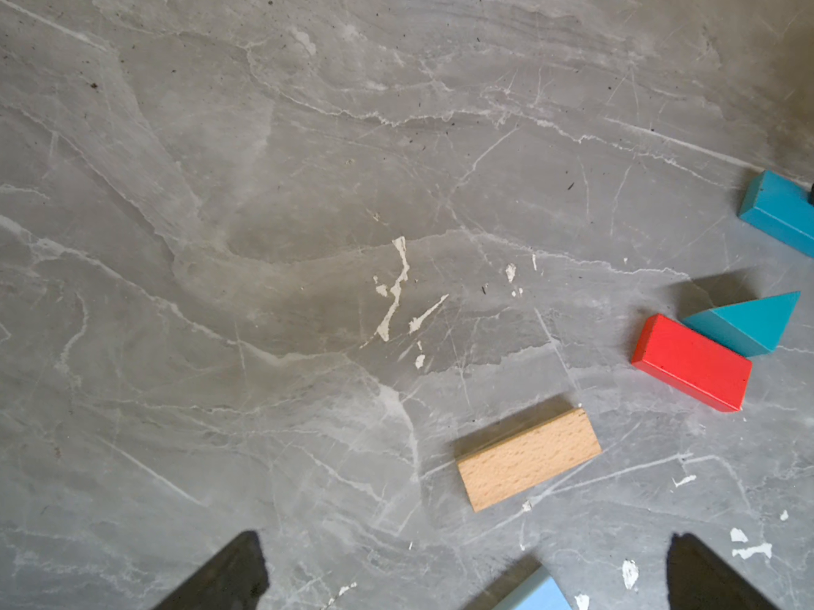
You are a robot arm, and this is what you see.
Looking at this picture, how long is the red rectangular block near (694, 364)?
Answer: 6.3 centimetres
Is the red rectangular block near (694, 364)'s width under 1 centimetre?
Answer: no
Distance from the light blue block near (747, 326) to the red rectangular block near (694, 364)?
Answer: 3.2 centimetres
